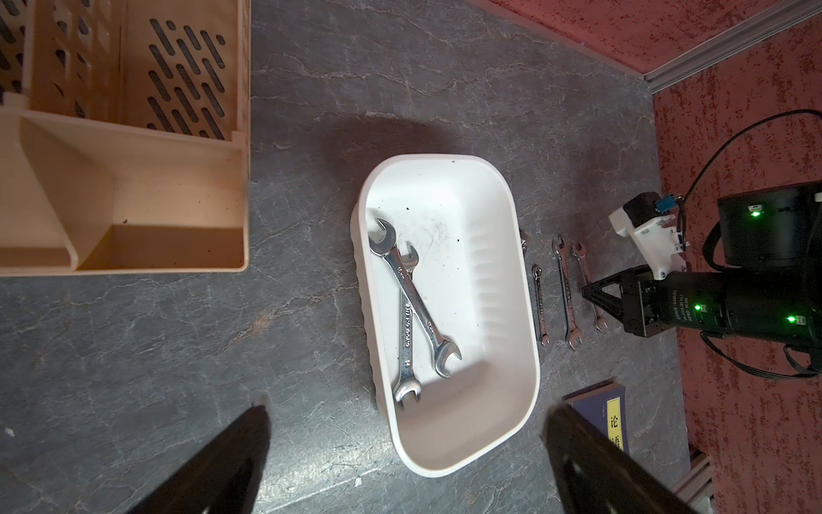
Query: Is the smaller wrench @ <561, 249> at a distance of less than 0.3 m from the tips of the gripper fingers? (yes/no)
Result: No
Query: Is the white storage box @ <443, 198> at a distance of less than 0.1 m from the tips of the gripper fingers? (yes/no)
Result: No
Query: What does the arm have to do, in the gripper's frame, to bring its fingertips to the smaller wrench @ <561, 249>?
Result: Right 0.221 m, down 0.092 m and forward 0.312 m
